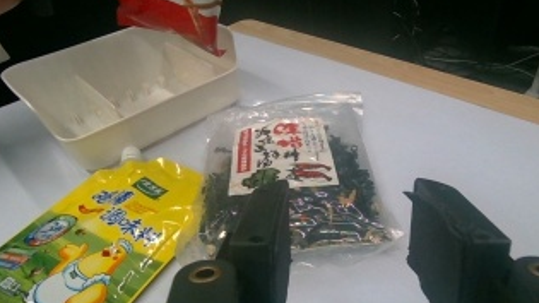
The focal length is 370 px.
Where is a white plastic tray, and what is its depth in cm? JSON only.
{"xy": [124, 88], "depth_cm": 51.2}
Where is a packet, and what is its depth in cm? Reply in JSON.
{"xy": [64, 278], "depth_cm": 29.1}
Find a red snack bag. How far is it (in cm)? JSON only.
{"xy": [171, 4], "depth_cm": 42.0}
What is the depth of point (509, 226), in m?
0.326
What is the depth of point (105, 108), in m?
0.428
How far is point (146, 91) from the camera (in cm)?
53.3
